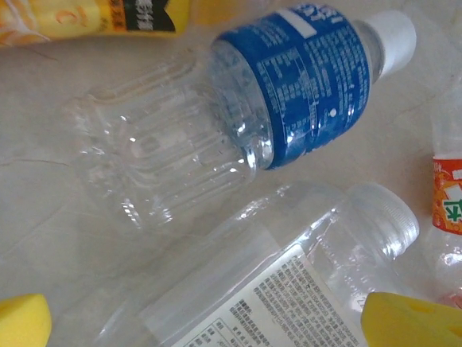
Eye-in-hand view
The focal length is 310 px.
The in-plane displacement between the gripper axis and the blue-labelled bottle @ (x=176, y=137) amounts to one centimetre to the left and four centimetres up.
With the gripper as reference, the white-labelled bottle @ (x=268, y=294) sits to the right.
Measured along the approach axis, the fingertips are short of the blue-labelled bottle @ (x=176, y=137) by four centimetres.
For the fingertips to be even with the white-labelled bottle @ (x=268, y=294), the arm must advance three centimetres.
